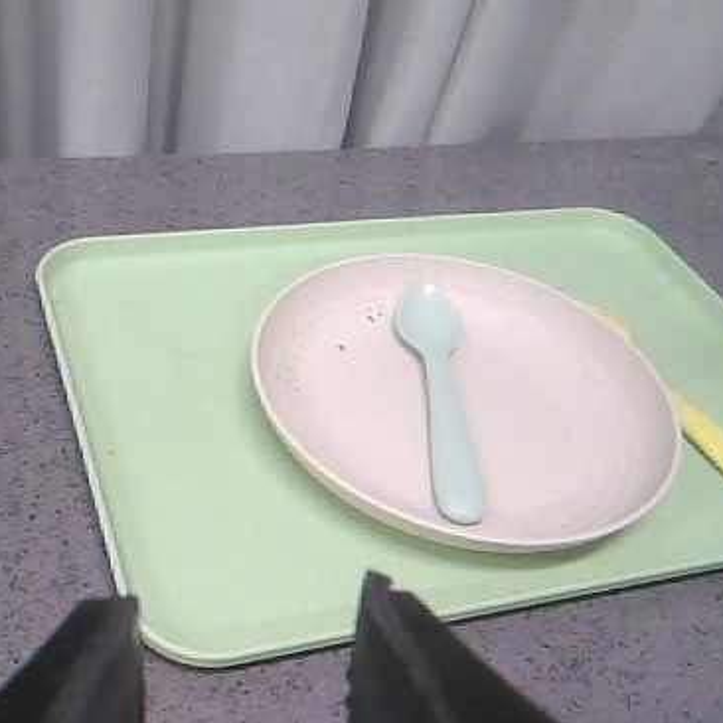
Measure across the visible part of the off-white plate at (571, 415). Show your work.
Physical size ≈ 19.5 cm
Opposite edges: (255, 333), (675, 473)
Size in pixels = √((675 − 255)² + (473 − 333)²) = 443 px
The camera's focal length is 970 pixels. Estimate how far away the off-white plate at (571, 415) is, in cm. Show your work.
Distance from the camera = focal length × physical size ÷ size in pixels = 970 × 19.5 ÷ 443 = 42.7 cm
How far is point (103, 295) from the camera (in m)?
0.51
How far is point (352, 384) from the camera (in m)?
0.47
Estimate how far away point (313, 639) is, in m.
0.36
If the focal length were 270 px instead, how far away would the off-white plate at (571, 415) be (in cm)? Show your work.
Distance from the camera = focal length × physical size ÷ size in pixels = 270 × 19.5 ÷ 443 = 11.9 cm
